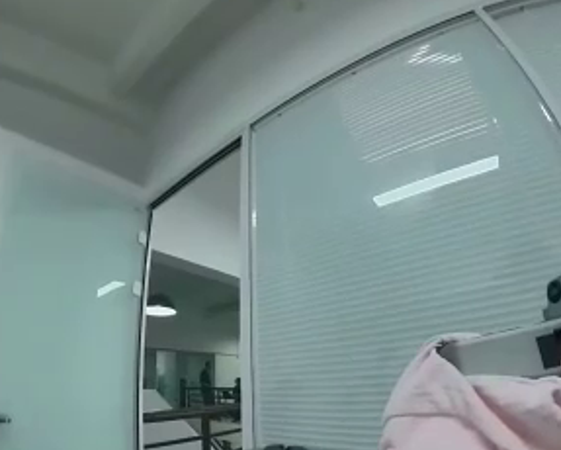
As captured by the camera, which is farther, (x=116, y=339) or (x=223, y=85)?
(x=223, y=85)

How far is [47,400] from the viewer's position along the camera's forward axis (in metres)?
1.08

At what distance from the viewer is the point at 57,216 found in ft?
4.99

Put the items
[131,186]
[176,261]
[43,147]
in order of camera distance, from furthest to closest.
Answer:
[176,261]
[131,186]
[43,147]

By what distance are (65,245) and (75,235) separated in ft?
0.29

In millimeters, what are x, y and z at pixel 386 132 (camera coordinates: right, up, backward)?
(365, 337, -1034)

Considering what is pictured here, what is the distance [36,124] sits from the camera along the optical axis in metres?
1.67

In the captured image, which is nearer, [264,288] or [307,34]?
[264,288]

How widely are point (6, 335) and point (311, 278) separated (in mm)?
1494

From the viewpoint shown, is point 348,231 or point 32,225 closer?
point 348,231

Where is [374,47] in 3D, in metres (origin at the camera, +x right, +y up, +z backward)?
(0.385, 0.767, -1.209)

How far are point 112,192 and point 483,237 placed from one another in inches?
79.82

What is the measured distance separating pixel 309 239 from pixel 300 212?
12.7 centimetres

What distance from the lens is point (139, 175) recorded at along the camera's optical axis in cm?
220.8

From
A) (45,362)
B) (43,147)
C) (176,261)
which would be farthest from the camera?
(176,261)

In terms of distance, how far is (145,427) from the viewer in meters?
1.61

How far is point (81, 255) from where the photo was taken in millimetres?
1548

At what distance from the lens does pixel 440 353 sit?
15.8cm

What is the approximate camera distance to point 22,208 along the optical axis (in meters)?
1.37

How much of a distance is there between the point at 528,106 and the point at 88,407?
2.28 m

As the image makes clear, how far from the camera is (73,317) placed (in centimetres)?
137.5

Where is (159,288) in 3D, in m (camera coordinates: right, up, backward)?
(-1.015, -0.497, -2.323)

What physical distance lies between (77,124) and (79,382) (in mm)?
1750
